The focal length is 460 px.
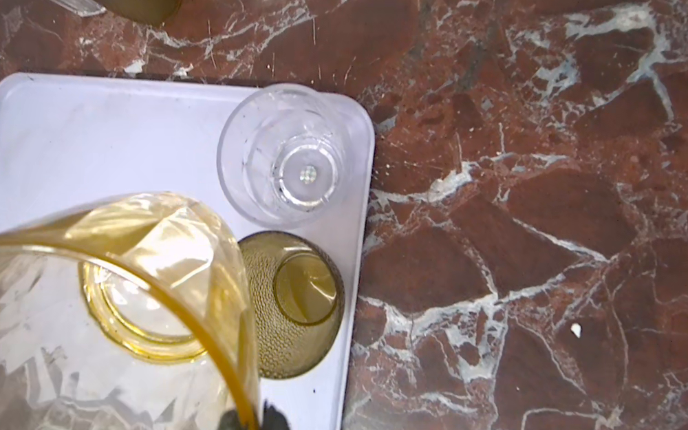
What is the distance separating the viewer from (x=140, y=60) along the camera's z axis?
39.6 centimetres

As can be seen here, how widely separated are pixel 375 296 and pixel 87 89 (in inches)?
12.37

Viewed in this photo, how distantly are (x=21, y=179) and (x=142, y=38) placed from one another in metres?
0.177

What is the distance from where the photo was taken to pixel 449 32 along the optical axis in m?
0.365

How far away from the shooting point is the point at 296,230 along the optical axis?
365mm

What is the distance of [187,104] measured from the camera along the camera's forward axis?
384 millimetres

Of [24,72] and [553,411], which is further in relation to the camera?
[24,72]

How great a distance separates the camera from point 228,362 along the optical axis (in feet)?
0.301

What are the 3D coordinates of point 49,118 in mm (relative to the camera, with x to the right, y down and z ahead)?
(-287, -87, 400)

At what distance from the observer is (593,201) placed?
1.146 ft

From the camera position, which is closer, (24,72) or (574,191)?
(574,191)

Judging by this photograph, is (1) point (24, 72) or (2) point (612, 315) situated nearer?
(2) point (612, 315)

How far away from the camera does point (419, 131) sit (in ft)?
1.193

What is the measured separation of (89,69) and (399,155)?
29.9cm

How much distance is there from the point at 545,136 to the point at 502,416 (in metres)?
0.178

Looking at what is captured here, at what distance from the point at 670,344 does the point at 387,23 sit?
10.55 inches

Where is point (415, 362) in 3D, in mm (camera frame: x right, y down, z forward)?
(45, 95, 356)

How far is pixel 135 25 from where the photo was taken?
399 millimetres

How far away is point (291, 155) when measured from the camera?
0.368 meters

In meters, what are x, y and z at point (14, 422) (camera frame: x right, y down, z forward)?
(-0.093, 0.056, 0.121)

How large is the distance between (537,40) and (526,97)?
40 mm
